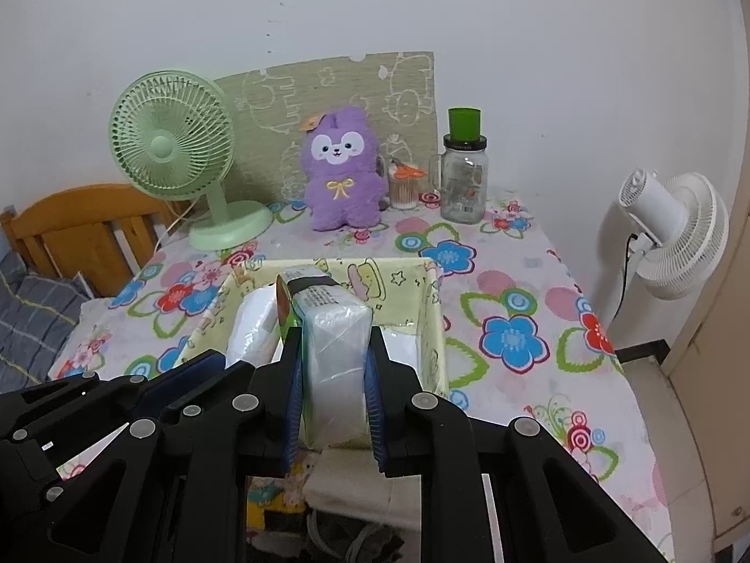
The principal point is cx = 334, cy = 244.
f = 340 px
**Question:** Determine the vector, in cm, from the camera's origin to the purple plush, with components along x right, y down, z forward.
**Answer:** (2.1, -10.0, 53.6)

